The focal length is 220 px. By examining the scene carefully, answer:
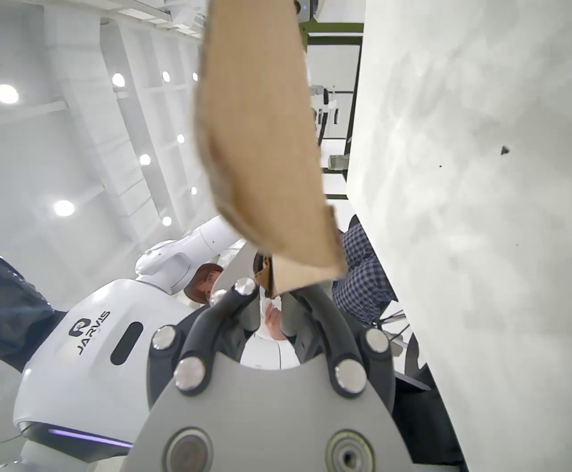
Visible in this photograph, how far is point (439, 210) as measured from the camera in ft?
0.814

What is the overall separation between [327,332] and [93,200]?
4695mm

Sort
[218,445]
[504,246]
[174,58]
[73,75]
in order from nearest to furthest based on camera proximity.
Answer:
[218,445] < [504,246] < [73,75] < [174,58]

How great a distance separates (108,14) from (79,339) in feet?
16.430

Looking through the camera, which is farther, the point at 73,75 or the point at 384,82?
the point at 73,75

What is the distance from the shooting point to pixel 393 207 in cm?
36.5

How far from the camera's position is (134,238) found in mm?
3993

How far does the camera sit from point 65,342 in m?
0.288

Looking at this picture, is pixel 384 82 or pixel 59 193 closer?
pixel 384 82

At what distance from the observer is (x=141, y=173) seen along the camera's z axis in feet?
13.296

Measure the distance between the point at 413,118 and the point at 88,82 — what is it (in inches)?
186.35

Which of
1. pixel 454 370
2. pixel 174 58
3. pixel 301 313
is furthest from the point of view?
pixel 174 58

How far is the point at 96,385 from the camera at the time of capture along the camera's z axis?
26.7cm

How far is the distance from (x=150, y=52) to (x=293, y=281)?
18.264 feet

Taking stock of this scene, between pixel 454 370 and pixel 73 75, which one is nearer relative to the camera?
pixel 454 370

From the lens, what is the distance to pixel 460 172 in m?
0.212

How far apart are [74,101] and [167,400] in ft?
15.236

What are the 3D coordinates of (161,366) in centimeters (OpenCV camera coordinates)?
(-3.7, 4.3, 6.2)

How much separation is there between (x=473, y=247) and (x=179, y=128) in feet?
18.227

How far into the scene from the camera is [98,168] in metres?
3.426

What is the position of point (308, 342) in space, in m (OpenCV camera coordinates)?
(0.009, 0.045, 0.079)

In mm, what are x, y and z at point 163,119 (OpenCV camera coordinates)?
(-2460, -2148, 4240)

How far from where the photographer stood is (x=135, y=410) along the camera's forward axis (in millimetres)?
276
